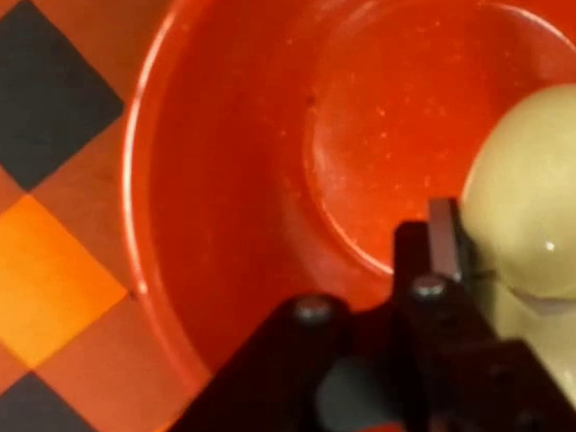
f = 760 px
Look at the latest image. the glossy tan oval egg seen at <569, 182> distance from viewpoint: 135 millimeters
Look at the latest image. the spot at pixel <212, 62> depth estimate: 184 millimeters
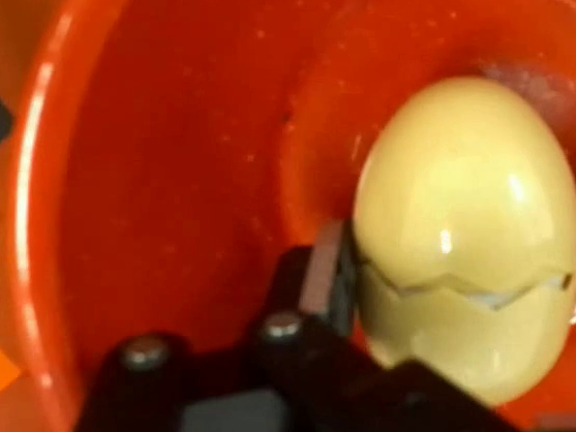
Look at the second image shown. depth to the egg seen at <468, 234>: 137 millimeters
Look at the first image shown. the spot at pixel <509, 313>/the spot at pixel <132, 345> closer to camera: The spot at pixel <509, 313>
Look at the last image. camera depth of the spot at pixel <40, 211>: 125 millimeters
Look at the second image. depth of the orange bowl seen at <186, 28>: 134 millimeters
